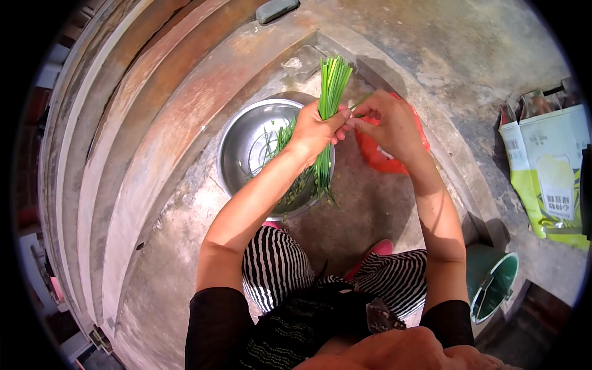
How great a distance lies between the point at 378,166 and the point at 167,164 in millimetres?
752

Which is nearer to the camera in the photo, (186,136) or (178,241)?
(186,136)

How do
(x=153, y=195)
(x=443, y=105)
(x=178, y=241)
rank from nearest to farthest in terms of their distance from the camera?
(x=443, y=105) < (x=153, y=195) < (x=178, y=241)

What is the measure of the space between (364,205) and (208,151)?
24.65 inches

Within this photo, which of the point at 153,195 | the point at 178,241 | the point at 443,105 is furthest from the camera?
the point at 178,241

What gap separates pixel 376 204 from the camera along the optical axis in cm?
64.6

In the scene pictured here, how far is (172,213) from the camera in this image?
0.699 meters

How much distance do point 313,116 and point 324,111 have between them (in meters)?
0.018

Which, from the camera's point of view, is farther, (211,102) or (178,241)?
(178,241)

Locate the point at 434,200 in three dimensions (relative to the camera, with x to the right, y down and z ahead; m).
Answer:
(0.184, 0.010, 0.228)

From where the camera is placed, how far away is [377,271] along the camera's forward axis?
1.330ft

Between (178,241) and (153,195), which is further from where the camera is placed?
(178,241)

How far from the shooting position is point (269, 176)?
26.4 centimetres

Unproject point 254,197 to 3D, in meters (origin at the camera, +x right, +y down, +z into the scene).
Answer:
(-0.074, 0.007, 0.268)

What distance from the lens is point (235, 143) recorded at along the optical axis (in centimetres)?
58.0

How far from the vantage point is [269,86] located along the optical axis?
628 mm

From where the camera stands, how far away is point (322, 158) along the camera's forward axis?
322mm

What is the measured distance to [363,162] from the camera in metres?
0.634

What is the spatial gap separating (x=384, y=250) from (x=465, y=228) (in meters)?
0.430

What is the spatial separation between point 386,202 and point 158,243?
107.1 cm

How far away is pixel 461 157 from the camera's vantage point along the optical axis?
1.689 feet

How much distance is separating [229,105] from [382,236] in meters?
0.726

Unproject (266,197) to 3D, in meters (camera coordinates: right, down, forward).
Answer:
(-0.058, 0.007, 0.272)
